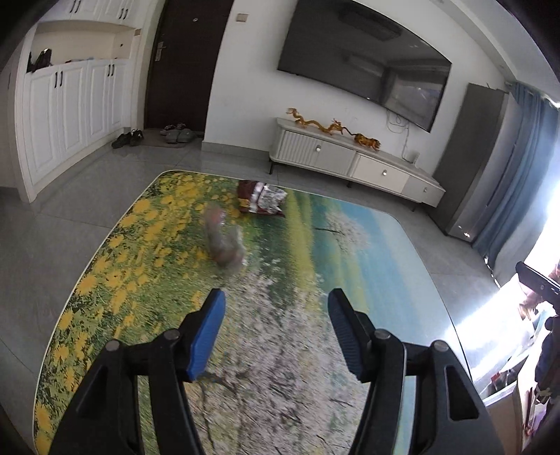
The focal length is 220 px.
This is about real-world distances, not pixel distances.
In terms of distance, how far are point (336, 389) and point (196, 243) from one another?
25.1 cm

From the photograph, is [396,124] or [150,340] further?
[396,124]

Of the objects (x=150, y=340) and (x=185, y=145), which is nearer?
(x=150, y=340)

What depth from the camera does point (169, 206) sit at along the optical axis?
330 mm

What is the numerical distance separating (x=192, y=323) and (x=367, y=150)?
1.781m

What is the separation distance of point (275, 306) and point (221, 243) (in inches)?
3.82

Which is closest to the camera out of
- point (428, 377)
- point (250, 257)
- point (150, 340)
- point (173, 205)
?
point (428, 377)

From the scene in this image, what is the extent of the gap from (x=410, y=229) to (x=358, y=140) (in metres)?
0.859

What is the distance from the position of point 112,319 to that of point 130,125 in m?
2.641

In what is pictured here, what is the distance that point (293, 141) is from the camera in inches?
57.15

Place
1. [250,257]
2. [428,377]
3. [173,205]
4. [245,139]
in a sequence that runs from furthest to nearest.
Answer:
1. [245,139]
2. [173,205]
3. [250,257]
4. [428,377]

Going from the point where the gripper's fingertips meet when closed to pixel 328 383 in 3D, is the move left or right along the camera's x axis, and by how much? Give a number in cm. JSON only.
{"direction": "right", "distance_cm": 5.2}

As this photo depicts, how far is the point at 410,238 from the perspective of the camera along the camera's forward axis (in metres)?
1.431

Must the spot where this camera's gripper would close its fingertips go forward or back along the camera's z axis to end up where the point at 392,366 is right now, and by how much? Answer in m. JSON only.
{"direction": "back", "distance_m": 0.078}

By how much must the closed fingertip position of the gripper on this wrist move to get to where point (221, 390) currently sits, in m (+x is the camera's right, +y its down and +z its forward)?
(-0.050, 0.104, 0.021)

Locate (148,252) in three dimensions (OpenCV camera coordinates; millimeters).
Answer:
(-170, 23, 249)

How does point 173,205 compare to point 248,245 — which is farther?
point 173,205

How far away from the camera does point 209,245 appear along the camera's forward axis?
0.266m

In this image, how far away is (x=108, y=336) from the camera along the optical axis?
0.496 feet

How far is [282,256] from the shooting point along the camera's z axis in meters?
0.304

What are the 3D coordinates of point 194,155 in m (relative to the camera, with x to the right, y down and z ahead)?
(-0.699, -0.680, 1.632)

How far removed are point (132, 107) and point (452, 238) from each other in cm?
383.5

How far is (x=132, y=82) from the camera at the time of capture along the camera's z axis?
4.908 ft

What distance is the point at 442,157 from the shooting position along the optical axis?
175.5 cm

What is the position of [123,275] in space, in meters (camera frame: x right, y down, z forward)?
(-0.188, 0.049, 0.211)

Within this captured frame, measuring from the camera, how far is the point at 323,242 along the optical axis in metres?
0.352

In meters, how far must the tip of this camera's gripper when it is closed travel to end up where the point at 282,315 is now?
0.115
